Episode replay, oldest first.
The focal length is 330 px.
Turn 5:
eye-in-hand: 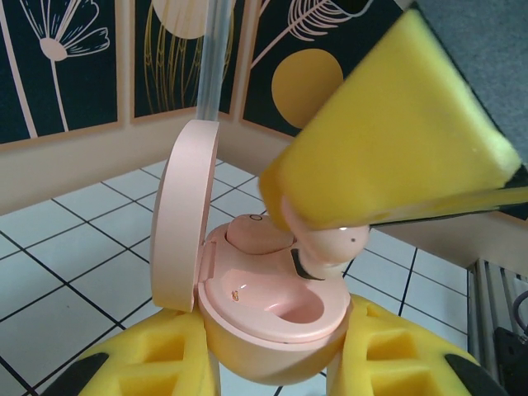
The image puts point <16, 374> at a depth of 0.324 m.
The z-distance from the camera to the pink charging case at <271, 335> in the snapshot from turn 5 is 0.074 m.
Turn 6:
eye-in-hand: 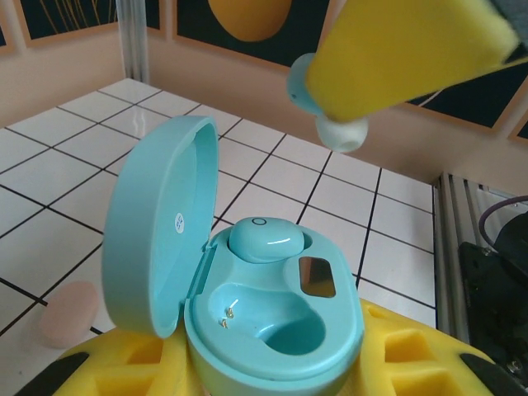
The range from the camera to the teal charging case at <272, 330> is 0.074 m.
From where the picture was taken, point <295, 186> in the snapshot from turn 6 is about 0.543 m away.
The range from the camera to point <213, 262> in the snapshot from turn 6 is 0.084 m.
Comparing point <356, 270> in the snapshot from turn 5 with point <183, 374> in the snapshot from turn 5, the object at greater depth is point <356, 270> in the snapshot from turn 5.
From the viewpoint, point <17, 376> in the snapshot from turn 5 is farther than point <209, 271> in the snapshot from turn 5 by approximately 0.235 m.
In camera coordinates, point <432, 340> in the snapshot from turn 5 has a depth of 0.072 m.
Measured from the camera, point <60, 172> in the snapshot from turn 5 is 0.591 m away.
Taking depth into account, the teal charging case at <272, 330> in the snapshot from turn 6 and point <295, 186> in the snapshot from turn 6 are 0.475 m apart.
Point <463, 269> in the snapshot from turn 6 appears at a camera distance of 0.453 m.
